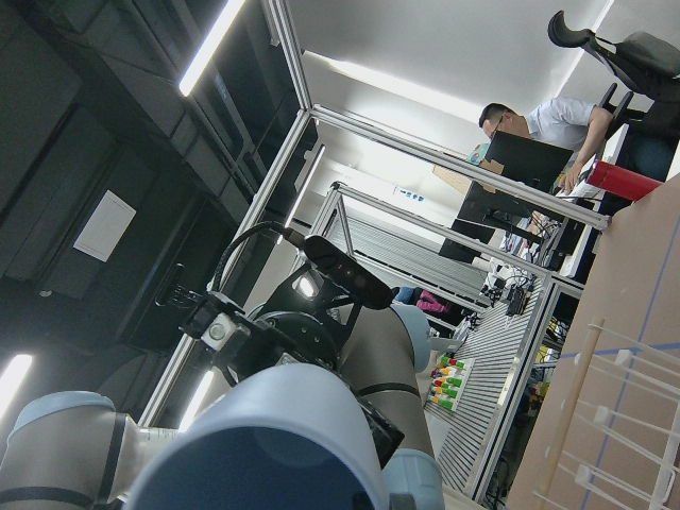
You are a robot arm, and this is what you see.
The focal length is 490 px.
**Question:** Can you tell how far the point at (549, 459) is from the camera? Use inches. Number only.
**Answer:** 24.8

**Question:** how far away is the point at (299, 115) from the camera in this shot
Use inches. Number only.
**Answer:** 60.6

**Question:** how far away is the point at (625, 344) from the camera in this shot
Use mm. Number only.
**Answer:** 942

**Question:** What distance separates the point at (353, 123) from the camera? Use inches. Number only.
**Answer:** 56.9

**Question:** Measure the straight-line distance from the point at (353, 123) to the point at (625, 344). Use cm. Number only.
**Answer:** 90.9

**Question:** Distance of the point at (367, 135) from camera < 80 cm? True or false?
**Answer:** false

